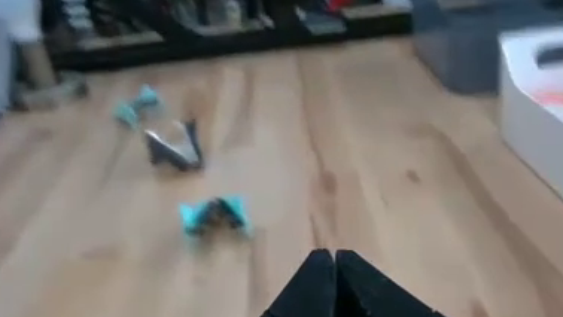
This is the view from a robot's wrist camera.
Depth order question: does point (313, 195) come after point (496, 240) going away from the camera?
Yes
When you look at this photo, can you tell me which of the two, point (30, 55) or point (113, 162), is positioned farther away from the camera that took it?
Point (30, 55)
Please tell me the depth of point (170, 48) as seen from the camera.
703 mm
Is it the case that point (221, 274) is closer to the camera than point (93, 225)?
Yes
